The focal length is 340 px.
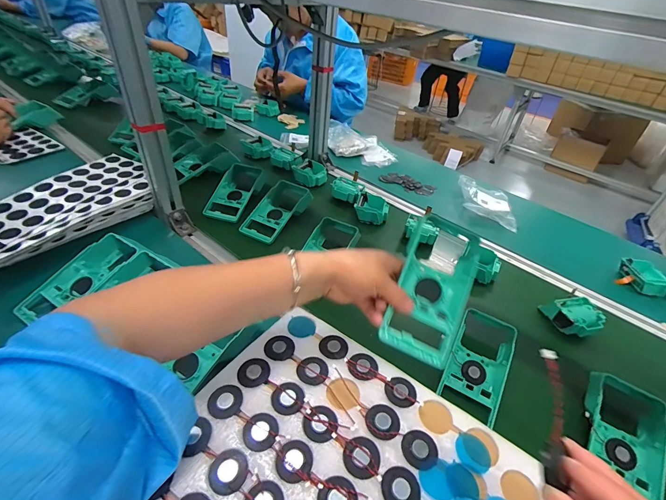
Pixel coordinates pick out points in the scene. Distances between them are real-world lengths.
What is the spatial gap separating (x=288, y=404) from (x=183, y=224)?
20.02 inches

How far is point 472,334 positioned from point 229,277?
43.7cm

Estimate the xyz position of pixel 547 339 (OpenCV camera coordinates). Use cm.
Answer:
(39.7, 16.4, 61.4)

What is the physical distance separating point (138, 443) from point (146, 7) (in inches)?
23.51

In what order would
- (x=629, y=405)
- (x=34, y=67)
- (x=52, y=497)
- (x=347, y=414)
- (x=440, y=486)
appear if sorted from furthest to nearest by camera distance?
(x=34, y=67) → (x=629, y=405) → (x=347, y=414) → (x=440, y=486) → (x=52, y=497)

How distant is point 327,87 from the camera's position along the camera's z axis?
35.00 inches

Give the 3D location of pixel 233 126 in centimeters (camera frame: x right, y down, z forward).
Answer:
(-35.6, -44.4, 121.1)

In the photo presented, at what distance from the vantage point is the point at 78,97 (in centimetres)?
129.0

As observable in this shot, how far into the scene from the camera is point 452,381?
1.605 feet

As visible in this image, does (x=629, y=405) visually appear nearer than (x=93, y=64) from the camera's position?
Yes

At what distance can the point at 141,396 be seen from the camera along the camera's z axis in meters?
0.261

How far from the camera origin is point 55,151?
0.964 metres

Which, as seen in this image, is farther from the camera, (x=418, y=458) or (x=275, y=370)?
(x=275, y=370)

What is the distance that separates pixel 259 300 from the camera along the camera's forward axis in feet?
1.083

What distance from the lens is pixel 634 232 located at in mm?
2191

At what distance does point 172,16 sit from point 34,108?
1.282 m

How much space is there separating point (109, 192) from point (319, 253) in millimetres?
586

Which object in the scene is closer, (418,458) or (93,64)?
(418,458)

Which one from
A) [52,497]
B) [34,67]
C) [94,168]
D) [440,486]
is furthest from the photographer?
[34,67]

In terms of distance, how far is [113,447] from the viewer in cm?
24.6

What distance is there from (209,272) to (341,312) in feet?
1.121

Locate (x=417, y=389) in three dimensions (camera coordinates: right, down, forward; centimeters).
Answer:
(9.4, 15.3, 37.3)

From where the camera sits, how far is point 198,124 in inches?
48.58
